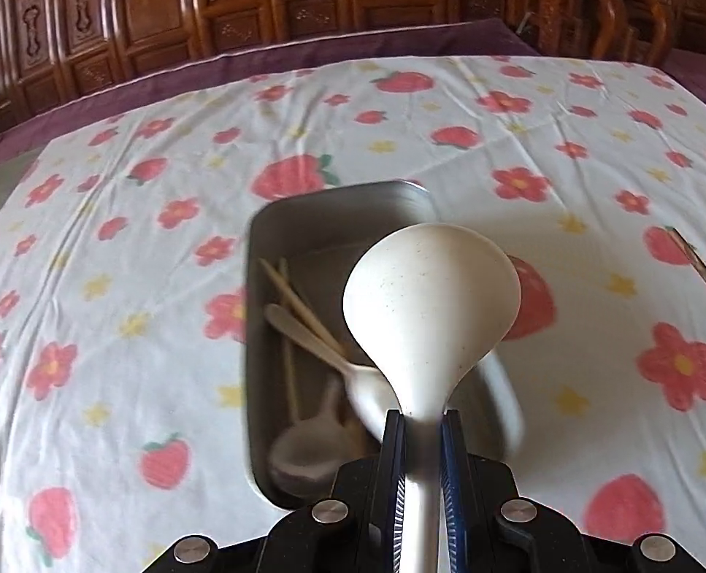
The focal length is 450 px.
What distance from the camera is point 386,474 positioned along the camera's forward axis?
0.282 feet

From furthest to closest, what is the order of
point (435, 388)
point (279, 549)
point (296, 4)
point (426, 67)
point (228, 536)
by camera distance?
point (296, 4)
point (426, 67)
point (228, 536)
point (435, 388)
point (279, 549)

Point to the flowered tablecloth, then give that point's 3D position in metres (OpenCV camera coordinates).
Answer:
(117, 224), at (-0.240, -0.064, 0.408)

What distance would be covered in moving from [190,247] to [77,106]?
109.7cm

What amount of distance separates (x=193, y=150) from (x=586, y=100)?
497mm

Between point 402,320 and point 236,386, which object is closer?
point 402,320

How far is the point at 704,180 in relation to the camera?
37.1cm

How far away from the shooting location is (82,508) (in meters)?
0.220

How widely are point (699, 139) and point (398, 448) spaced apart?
597mm

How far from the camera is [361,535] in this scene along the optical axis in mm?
70

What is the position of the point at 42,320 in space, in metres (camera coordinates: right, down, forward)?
(-0.282, 0.025, 0.333)

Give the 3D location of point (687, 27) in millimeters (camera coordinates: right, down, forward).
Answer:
(1070, -916, 1011)

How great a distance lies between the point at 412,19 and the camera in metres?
1.098

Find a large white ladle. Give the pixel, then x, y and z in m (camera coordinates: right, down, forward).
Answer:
(430, 301), at (0.021, 0.004, 0.119)

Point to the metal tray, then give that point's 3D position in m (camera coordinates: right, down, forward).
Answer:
(271,224), at (-0.056, -0.043, 0.306)

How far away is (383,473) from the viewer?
3.40 inches

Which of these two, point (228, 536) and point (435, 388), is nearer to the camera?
point (435, 388)

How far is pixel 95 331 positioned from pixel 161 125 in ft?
1.161

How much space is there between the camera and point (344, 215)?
31.8 centimetres

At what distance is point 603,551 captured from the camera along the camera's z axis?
59 mm
